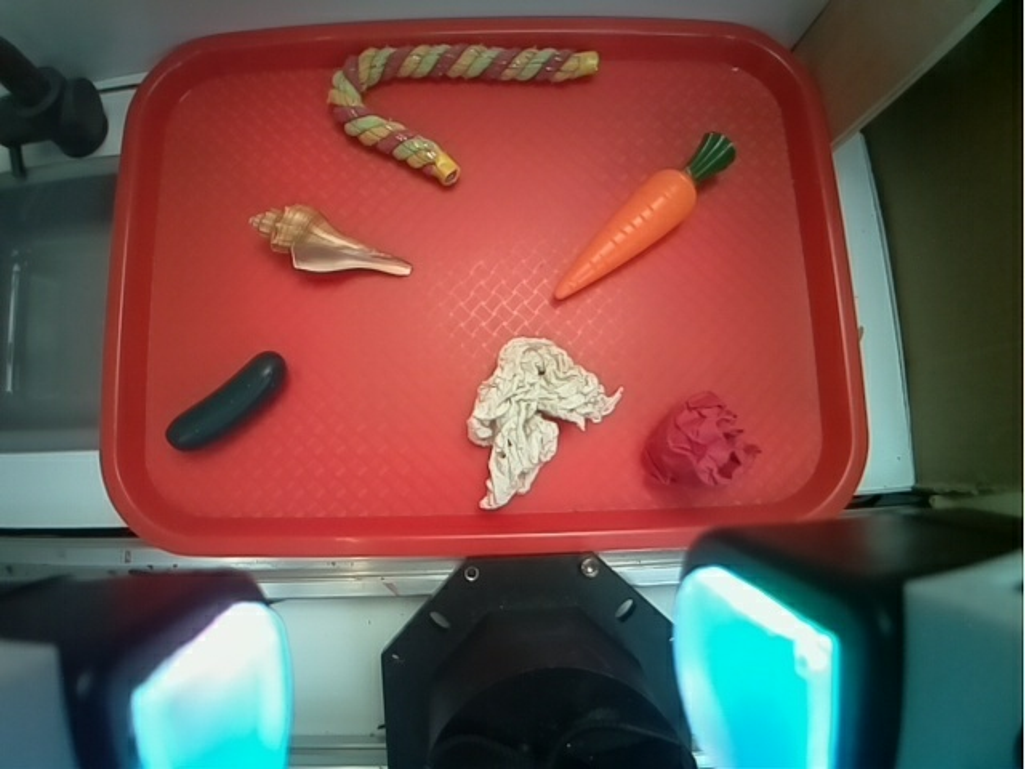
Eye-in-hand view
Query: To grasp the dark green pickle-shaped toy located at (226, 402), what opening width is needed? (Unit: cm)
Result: About 2.1 centimeters
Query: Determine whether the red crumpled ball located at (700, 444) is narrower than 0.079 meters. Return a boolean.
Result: True
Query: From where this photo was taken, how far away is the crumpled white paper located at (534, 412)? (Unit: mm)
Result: About 264 millimeters
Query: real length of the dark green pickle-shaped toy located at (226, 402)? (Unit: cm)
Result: About 7.2 centimeters
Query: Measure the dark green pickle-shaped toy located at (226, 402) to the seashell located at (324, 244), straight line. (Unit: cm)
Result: About 9.6 centimeters
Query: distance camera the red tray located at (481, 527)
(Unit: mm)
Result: About 268 millimeters
